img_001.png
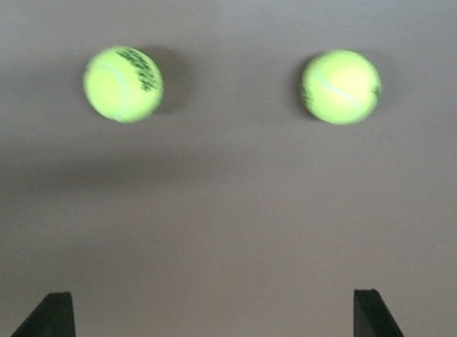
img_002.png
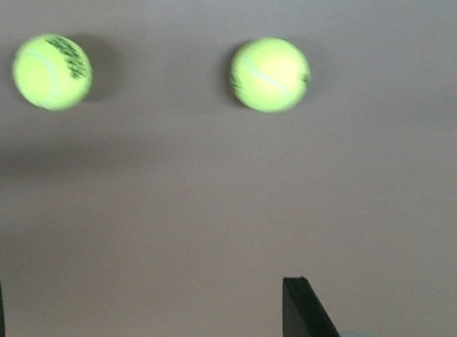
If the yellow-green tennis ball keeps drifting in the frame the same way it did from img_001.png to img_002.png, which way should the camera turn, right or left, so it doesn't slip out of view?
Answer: left
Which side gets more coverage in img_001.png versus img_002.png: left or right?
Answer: left
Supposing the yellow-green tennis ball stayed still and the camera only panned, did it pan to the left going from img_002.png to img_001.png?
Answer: yes
